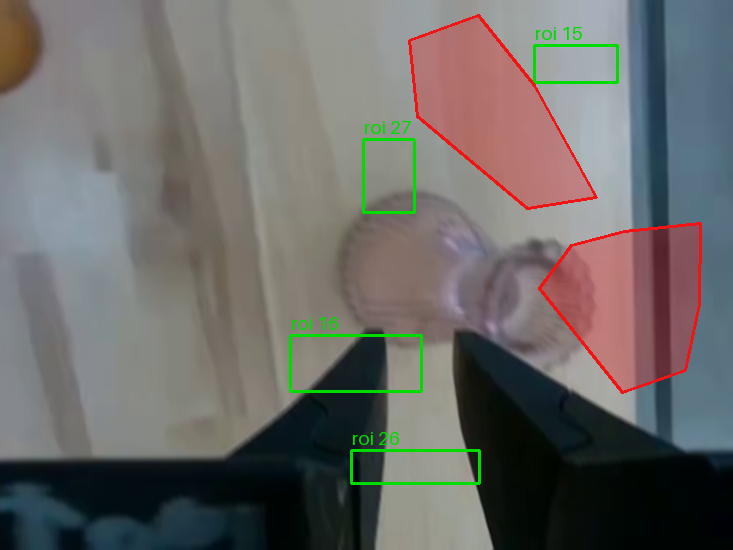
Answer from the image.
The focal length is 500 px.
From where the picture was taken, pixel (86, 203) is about 31.0 cm away.
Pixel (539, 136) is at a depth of 23.6 cm.
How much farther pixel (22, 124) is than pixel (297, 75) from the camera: 9.6 cm.
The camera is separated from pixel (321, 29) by 20.0 cm.
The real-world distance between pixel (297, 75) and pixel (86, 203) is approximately 18.6 cm.
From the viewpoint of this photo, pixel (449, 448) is 23.9 cm away.
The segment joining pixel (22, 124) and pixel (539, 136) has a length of 29.3 cm.
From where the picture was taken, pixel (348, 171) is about 21.0 cm away.
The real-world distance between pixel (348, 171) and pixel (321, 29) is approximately 5.8 cm.
